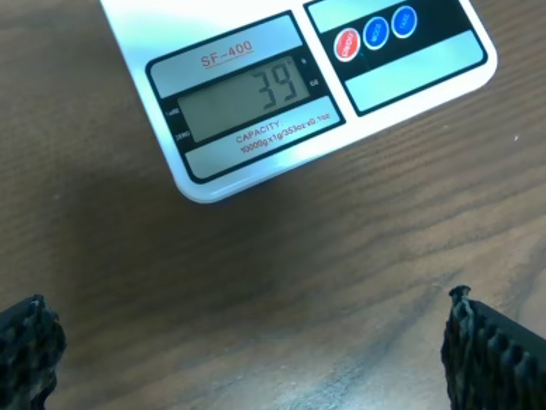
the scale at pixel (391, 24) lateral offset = right by 6.2 cm
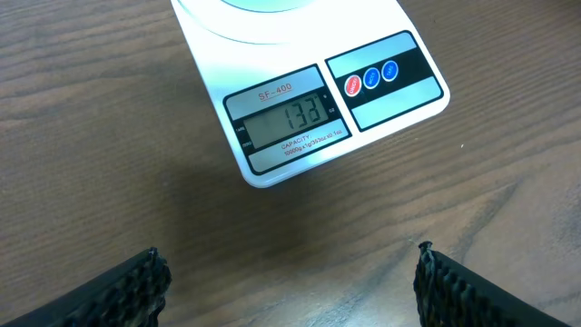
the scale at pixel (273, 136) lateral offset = left by 1.1 cm
